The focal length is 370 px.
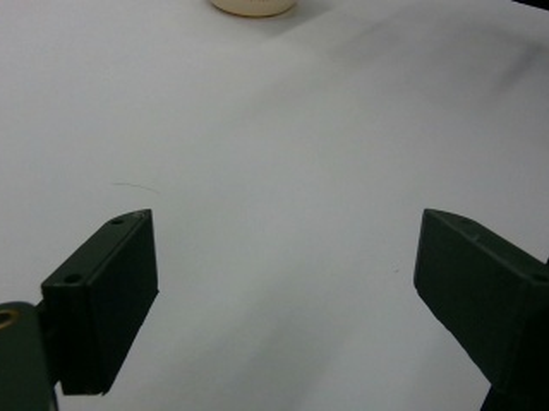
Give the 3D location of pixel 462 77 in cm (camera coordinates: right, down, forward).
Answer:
(16.7, -11.4, 33.7)

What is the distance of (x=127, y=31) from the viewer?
33.2 centimetres

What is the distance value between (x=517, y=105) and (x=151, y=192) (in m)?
0.303

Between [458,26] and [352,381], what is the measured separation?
15.54 inches

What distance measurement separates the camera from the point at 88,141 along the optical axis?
23.4cm

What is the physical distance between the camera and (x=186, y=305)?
17.1cm

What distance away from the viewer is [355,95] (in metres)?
0.303

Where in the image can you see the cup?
[254,5]

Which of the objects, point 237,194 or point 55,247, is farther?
point 237,194

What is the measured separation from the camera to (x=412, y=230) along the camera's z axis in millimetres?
218

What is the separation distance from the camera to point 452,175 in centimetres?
25.3

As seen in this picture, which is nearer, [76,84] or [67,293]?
[67,293]

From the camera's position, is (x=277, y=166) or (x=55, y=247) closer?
(x=55, y=247)

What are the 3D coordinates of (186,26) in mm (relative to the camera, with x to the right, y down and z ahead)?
(-84, -170, 347)

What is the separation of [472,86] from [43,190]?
0.342 m

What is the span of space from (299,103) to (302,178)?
3.18 inches

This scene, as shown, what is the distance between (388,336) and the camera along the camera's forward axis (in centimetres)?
17.4

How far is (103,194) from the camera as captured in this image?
207 millimetres
